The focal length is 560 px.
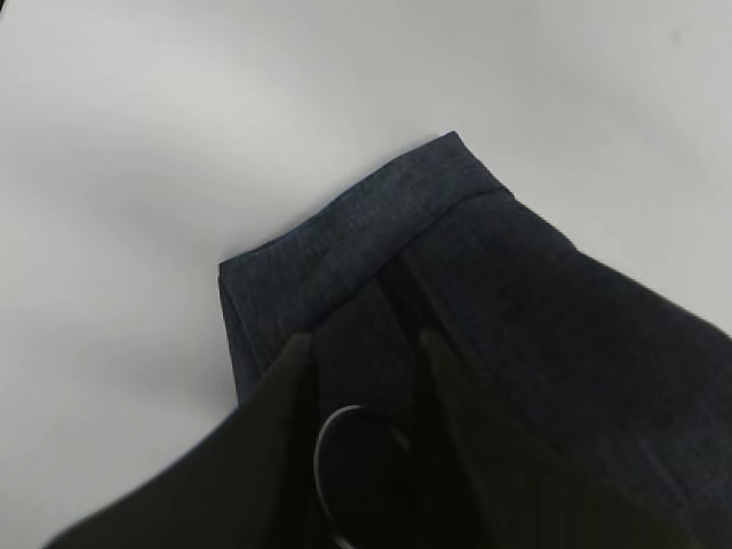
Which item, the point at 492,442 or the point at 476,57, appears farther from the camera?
the point at 476,57

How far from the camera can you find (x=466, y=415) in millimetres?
85

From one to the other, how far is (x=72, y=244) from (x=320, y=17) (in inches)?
5.55

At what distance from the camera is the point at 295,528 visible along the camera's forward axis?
88 millimetres

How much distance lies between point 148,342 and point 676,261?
29.5 cm

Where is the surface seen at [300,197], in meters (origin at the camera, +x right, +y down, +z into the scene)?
(-0.031, -0.026, 0.258)

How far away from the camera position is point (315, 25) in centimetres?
24.1

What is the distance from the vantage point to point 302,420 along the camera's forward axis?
0.093 m

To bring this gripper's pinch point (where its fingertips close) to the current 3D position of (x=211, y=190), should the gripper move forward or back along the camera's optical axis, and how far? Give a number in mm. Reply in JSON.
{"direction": "forward", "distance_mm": 124}

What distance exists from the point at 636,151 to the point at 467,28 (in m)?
0.120

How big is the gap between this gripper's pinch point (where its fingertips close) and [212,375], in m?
0.167

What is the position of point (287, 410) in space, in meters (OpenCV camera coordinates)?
(-0.012, 0.024, 0.086)

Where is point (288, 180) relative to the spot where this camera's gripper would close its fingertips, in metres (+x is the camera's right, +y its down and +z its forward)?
(-0.035, -0.059, 0.133)

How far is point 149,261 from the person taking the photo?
0.806 feet

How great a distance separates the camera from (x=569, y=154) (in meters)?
0.294

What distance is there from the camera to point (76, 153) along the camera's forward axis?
0.227 metres

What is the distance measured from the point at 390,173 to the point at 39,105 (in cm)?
14.5

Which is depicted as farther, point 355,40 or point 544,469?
point 355,40

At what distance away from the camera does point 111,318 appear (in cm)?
24.7

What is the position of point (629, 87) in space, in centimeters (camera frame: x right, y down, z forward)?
(13.5, -8.6, 29.4)

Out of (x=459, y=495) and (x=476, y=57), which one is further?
(x=476, y=57)

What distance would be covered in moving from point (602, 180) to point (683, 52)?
0.078 m

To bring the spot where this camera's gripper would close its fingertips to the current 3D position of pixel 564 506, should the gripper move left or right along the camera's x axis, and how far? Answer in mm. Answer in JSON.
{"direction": "right", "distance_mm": 23}

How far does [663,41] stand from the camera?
0.960 ft

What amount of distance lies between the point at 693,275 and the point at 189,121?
0.980 feet
